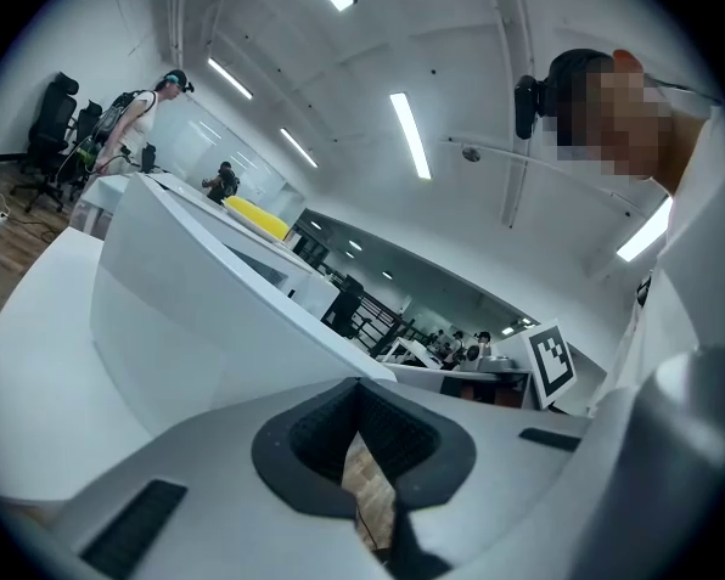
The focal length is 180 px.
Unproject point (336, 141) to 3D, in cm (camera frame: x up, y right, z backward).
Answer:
(374.2, -62.7, -384.8)

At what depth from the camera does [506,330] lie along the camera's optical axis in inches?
194.61

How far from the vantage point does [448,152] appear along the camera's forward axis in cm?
242.0

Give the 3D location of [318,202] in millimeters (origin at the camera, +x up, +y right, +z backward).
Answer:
(2600, -1299, -5032)

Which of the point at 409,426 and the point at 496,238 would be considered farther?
the point at 496,238

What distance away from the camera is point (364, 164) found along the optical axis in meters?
4.105

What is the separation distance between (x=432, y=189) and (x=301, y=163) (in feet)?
12.633

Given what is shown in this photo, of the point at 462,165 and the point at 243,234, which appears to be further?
the point at 462,165

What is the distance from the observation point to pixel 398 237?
368.0 centimetres

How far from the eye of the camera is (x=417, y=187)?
3596mm

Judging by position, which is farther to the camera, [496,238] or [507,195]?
[496,238]

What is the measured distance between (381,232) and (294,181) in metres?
3.228

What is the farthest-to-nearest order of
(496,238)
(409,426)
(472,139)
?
(496,238)
(472,139)
(409,426)

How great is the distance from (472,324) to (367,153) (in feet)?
17.767

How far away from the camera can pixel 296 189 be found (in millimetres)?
4948

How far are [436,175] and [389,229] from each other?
1.417 meters

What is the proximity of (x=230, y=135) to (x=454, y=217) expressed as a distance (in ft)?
17.991

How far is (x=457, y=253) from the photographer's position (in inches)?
121.54

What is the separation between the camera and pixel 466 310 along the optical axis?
16.855 ft

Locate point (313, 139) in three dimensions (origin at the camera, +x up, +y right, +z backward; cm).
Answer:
(412.5, -130.6, -406.7)

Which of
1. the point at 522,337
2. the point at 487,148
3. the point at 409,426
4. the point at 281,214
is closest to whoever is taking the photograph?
the point at 409,426

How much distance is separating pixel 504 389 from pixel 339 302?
2.146 meters

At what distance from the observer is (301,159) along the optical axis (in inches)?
180.20
